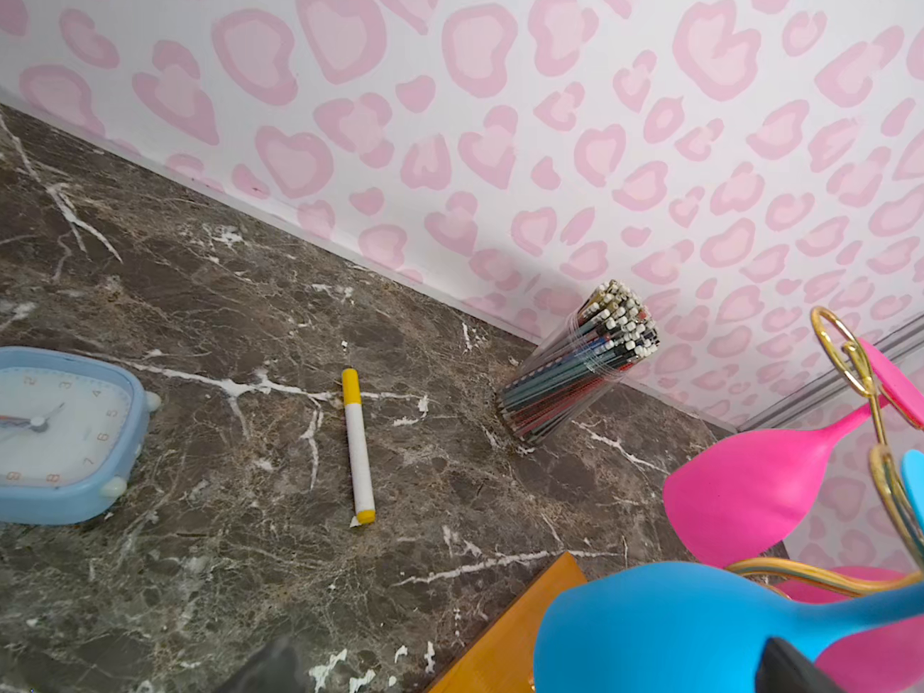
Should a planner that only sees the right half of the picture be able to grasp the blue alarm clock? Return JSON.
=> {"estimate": "no"}
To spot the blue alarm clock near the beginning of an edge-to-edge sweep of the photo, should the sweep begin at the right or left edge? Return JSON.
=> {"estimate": "left"}
